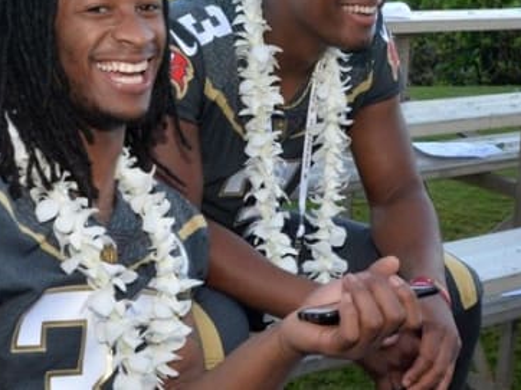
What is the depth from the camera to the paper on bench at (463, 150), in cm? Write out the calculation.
Edge pixels: (414, 148), (502, 150)
Real size across the line of sight ≈ 39.1 cm
Size in pixels = √((502 - 414)² + (150 - 148)²) = 88 px
Focal length ≈ 1100 px
Distance = focal length · real size / size in pixels = 1100 · 39.1 / 88 = 488.8 cm
